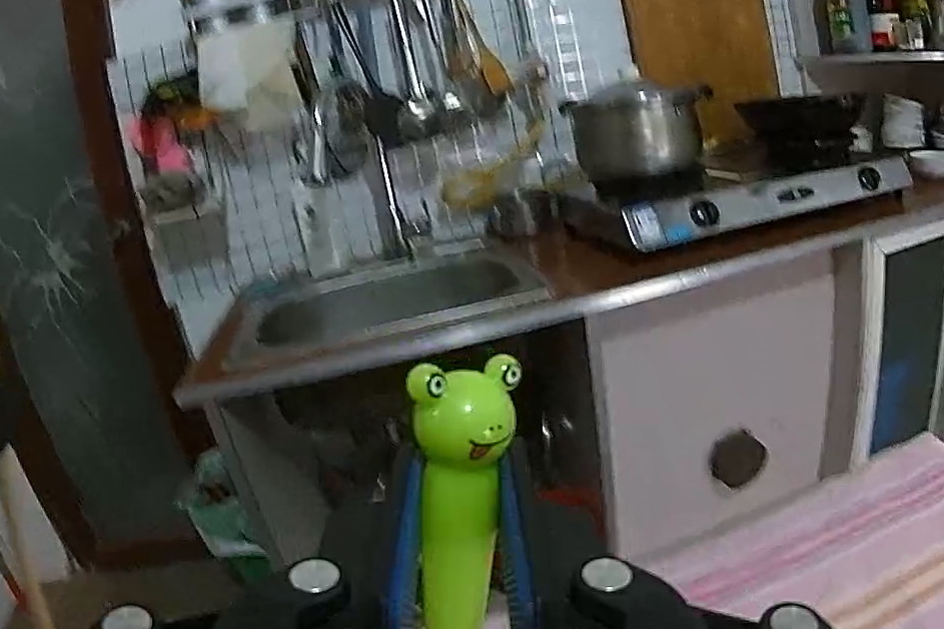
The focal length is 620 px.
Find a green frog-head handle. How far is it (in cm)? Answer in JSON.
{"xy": [461, 410], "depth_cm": 10.5}
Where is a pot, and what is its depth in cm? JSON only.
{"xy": [634, 129], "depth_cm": 102.5}
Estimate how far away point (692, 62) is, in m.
1.38
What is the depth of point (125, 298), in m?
1.35
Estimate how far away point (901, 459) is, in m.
0.36
